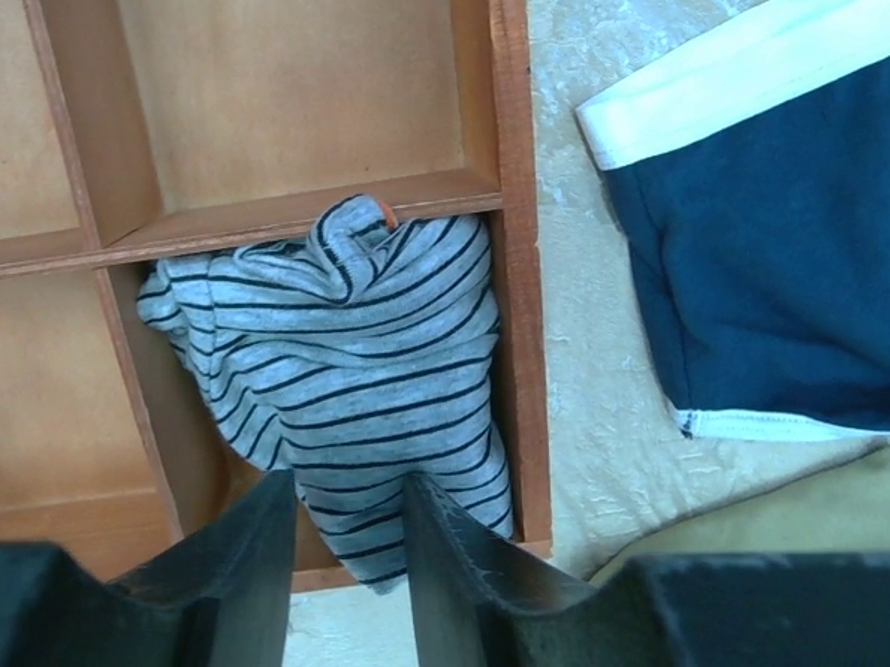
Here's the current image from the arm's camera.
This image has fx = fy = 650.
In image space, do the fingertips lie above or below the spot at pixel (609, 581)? Above.
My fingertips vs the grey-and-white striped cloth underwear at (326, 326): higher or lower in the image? Lower.
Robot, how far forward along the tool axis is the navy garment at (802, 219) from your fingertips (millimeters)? 60
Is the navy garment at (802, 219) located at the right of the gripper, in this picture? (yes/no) Yes.
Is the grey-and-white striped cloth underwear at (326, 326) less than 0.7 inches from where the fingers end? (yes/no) No.
